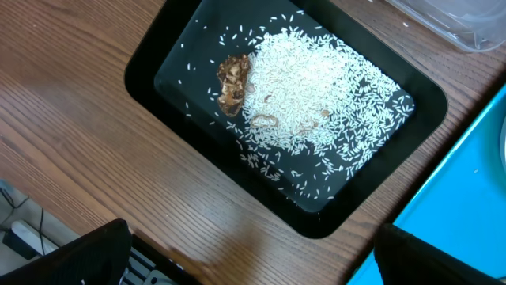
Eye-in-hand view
Query: The black tray at (315, 218), relative to the gripper: left side or right side? Reply in plain English.
Result: To center on the black tray at (315, 218), the arm must translate right.
Query: The small brown food scrap at (234, 68), relative to the gripper: left side or right side? Reply in plain English.
Result: To center on the small brown food scrap at (234, 68), the arm must translate left.
Query: Report the distance the small brown food scrap at (234, 68) lies ahead of the fingertips along the gripper's heading. A rough figure will do. Reply in plain English.
Result: The fingertips would draw level with the small brown food scrap at (234, 68) after a forward move of 19cm.
Query: Please report the up or down distance, in the wrist camera image, between the gripper's pointing line and the small brown food scrap at (234, 68). A rough figure will do. Reply in plain English.
Result: The TCP, moving up or down in the tool frame to center on the small brown food scrap at (234, 68), needs to go 3cm up.
Query: How far is the black tray at (315, 218) from where the picture was taken? A rough figure will do. Reply in plain English.
Result: The camera sees the black tray at (315, 218) at a depth of 29cm.
